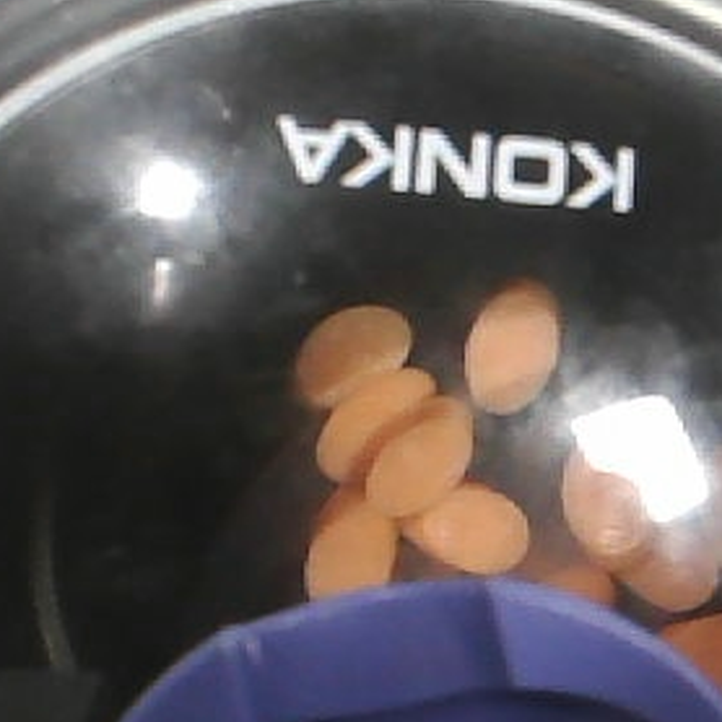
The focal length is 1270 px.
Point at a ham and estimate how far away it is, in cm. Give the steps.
Position in the image: (424, 463)
Opposite edges: (374, 507), (471, 417)
Size in pixels = sqrt((471 - 374)^2 + (507 - 417)^2) = 132 px
Actual size: about 2.5 cm
Distance from the camera = focal length * actual size / size in pixels = 1270 * 2.5 / 132 = 24.1 cm
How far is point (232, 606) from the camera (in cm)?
24.8
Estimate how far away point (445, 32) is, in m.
0.187
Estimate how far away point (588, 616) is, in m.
0.093
